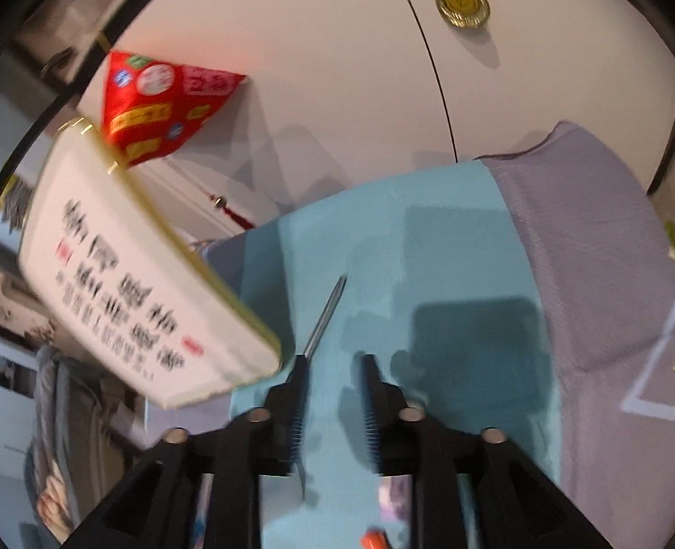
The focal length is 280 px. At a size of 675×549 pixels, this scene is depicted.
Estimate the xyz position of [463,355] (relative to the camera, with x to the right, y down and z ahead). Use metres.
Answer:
(0.079, 0.049, 0.154)

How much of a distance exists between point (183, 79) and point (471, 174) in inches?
12.97

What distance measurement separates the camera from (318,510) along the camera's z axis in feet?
0.471

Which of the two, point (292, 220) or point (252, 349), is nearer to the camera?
point (252, 349)

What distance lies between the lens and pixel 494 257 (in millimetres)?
169

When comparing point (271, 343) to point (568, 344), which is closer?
point (568, 344)

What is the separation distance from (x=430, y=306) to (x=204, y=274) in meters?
0.147

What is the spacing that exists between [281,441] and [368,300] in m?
0.137

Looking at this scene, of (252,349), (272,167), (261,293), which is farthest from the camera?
(272,167)

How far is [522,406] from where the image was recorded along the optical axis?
123mm

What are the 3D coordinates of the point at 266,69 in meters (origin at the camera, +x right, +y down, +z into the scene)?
(-0.092, -0.274, 0.282)

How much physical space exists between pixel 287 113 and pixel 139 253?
31.5cm

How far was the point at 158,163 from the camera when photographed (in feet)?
1.349

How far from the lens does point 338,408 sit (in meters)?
0.174

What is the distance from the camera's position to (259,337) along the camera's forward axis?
0.180 metres

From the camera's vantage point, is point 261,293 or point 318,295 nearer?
point 318,295

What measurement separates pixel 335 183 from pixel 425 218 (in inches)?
12.28

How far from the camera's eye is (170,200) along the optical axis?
49.1 cm

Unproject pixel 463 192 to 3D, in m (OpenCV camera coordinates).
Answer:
(0.103, -0.068, 0.201)

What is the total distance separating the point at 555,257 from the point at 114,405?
171.4 cm

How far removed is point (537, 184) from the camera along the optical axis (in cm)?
17.3

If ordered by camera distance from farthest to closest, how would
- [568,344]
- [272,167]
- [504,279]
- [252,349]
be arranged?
1. [272,167]
2. [252,349]
3. [504,279]
4. [568,344]

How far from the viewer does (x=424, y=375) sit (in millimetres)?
159
